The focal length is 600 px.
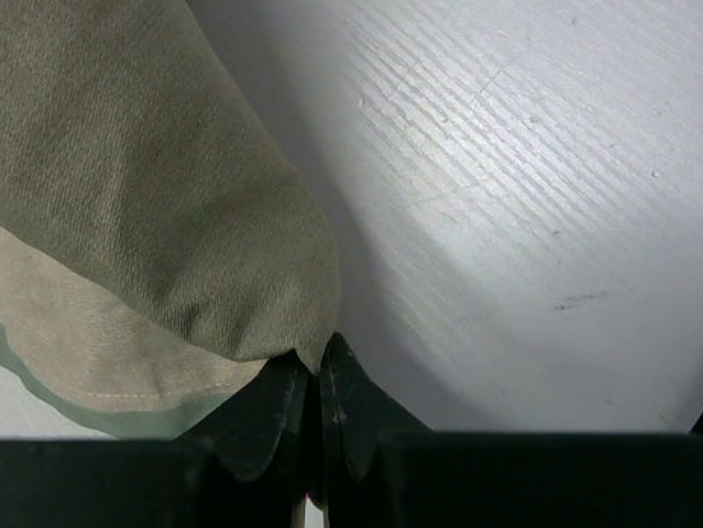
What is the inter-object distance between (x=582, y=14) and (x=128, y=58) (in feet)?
0.35

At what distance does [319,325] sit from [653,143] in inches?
3.46

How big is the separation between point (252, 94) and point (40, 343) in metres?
0.11

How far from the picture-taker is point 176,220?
5.27 inches

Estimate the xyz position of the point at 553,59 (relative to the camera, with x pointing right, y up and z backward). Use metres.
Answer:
(0.049, 0.050, -0.148)

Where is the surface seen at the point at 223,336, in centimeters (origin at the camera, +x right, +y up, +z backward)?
(-2.9, -1.7, -13.6)

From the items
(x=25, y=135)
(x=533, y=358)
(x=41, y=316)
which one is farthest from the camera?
(x=41, y=316)

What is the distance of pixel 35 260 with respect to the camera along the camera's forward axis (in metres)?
0.19

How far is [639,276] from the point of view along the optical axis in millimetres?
143

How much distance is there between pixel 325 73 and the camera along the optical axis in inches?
6.48

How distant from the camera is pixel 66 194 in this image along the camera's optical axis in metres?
0.13

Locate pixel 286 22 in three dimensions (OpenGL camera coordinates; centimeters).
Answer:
(-1.9, 6.9, -16.8)

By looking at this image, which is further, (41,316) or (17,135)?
(41,316)

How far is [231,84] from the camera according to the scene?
146mm

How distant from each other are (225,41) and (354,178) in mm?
58

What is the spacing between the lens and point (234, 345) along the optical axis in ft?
0.45

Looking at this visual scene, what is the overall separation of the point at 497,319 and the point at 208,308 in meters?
0.07

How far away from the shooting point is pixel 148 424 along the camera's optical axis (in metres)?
0.18

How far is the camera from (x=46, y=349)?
0.19 meters

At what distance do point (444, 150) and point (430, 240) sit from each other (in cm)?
2.4

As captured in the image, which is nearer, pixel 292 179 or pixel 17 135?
pixel 17 135

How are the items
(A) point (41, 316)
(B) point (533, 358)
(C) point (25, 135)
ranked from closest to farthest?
1. (C) point (25, 135)
2. (B) point (533, 358)
3. (A) point (41, 316)

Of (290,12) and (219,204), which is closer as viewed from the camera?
(219,204)
